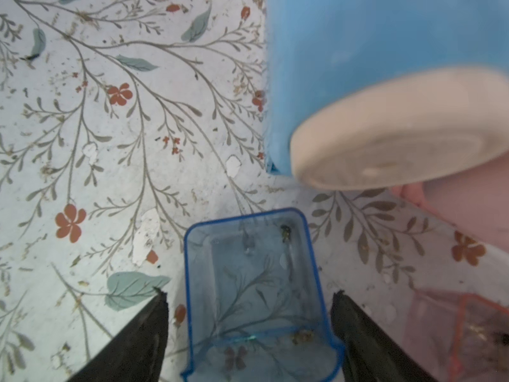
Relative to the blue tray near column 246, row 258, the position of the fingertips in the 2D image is lower.
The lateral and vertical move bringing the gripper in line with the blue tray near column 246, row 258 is 0.3 centimeters to the left and 0.9 centimeters up.
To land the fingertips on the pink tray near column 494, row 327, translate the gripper 11.2 centimeters to the right, 1.0 centimeters down and 0.0 centimeters back.
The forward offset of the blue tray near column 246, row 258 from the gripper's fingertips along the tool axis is 2.0 centimeters.
